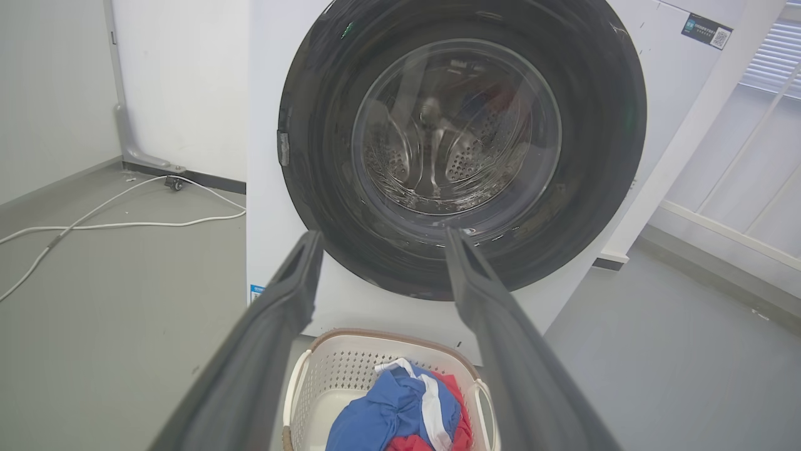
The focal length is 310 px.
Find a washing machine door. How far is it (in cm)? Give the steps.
Position in the image: (601, 157)
Edges: (276, 150), (642, 150)
Apparent size = 642 − 276 = 366 px
Actual size ≈ 49.1 cm
Depth = focal length × actual size / apparent size = 310 × 49.1 / 366 = 41.6 cm
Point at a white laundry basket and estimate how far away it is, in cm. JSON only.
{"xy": [337, 376], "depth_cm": 57.6}
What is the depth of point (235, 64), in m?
0.925
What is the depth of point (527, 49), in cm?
37.1
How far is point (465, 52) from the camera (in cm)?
39.6
